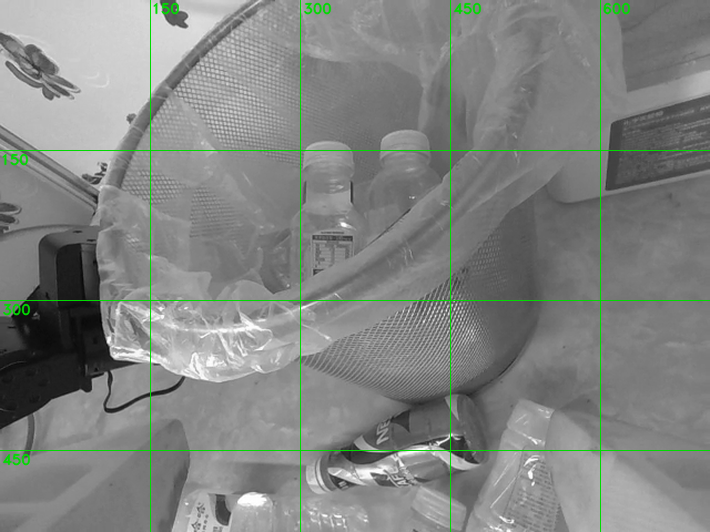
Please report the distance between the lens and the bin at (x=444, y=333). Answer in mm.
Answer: Roughly 257mm.
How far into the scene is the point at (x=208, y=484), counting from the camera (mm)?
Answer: Roughly 466mm.
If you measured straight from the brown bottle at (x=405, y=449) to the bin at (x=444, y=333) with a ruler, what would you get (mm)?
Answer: Roughly 135mm.
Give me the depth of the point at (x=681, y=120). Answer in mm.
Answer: Roughly 327mm.
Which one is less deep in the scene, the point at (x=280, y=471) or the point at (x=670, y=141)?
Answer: The point at (x=670, y=141).
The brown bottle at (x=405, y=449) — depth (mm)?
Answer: Roughly 340mm.
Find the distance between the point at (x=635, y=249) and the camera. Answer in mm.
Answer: Roughly 391mm.
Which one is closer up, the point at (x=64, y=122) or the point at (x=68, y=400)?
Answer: The point at (x=68, y=400).
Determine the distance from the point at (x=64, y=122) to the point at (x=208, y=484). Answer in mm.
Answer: Roughly 651mm.
